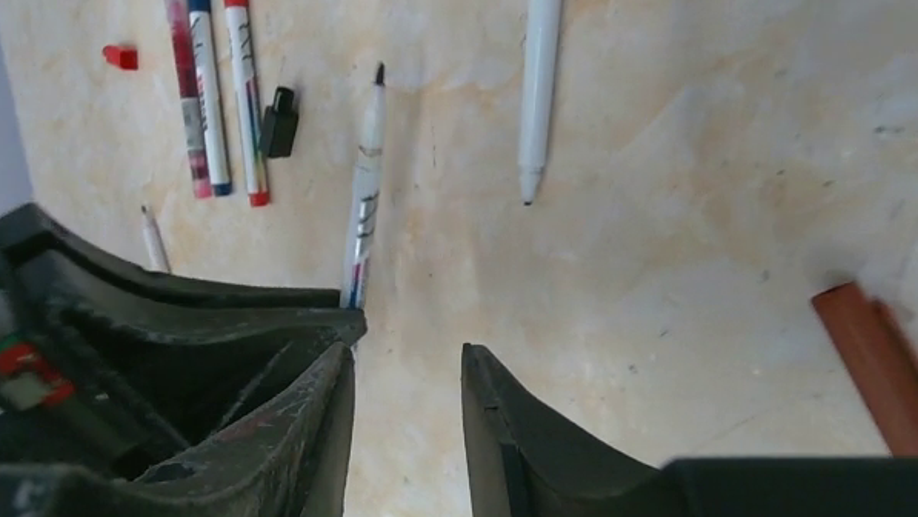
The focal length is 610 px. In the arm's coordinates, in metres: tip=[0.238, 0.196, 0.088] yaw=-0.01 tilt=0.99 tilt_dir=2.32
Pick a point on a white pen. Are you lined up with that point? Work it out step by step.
White pen: at (369, 153)
Going straight down, the gripper lands at: (578, 300)
Offset right in the image ≈ -0.094 m
Offset up in the image ≈ 0.046 m
Image right, in the arm's axes = (cos(yaw), sin(yaw)) = (cos(-0.01), sin(-0.01)) = (1.000, -0.010)
Image up, in the arm's axes = (-sin(yaw), cos(yaw)) = (0.010, 1.000)
Move = offset right * image right + offset up * image up = -0.094 * (1.000, -0.010) + 0.046 * (0.010, 1.000) = (-0.094, 0.047) m
New position = tip + move = (0.238, 0.196) + (-0.094, 0.047) = (0.144, 0.243) m
Length of the move = sqrt((-0.094)^2 + 0.047^2) = 0.105 m
Lined up (within 0.02 m)? 0.105 >= 0.02, so no
